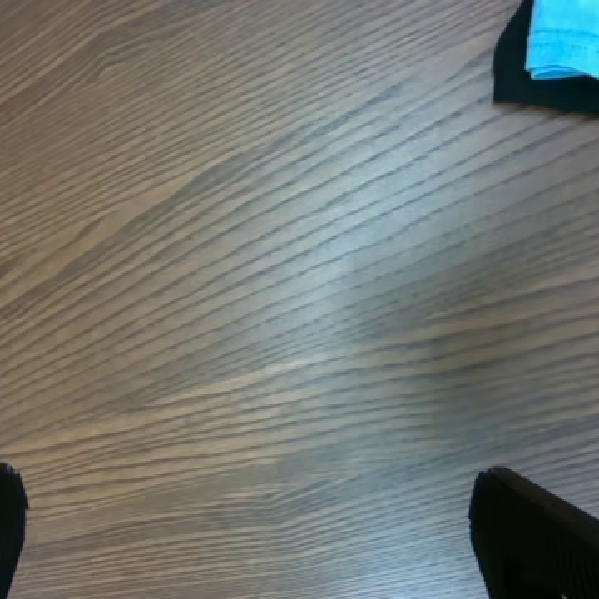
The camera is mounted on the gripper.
Operator: In end-effector terms, how much left/right and up/down until the tool tip points at the bright blue garment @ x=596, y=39? Reply in plain English.
Robot: 14.8 cm right and 7.7 cm up to line up with the bright blue garment.
Operator: Checking: how far is the bright blue garment from my camera right now? Tell me briefly.
Robot: Around 22.7 cm.
